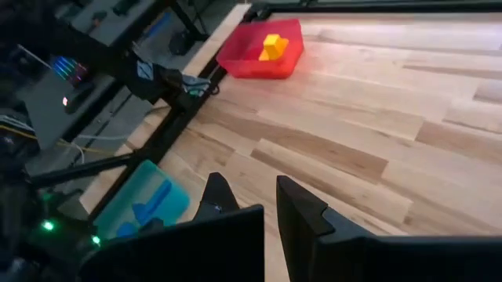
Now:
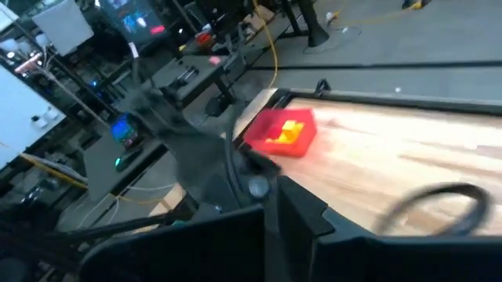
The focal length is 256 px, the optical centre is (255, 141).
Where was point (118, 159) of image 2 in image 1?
[66, 97]
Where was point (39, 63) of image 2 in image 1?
out of view
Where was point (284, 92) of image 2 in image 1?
[261, 5]
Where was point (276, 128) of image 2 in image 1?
[255, 47]
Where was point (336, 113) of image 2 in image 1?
[326, 25]
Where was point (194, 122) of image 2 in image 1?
[158, 62]
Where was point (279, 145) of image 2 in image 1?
[260, 63]
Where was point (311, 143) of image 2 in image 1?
[298, 61]
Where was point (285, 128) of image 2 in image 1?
[266, 43]
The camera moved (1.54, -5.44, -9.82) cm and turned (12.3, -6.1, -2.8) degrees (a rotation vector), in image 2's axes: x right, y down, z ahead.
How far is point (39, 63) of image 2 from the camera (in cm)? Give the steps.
Same point in image 1: out of view, so can't triangulate
Estimated depth: about 261.5 cm
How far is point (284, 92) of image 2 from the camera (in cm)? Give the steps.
Same point in image 1: (261, 5)
Lens distortion: small
Corrected for the turn = (261, 5) rotated by (-12.3, 6.1, 2.8) degrees = (292, 69)
Shift in y = 69 - 92 = -23 px
Pixels from centre = 69 - 141 = -72 px
Depth = (focal length * move down - pixels from centre * move ahead) / shift = (256 * (-5.44) - (-72) * (-9.82)) / (-23) = (-1392.64 - 707.04) / (-23) = -2099.68 / (-23) = 91.3 cm
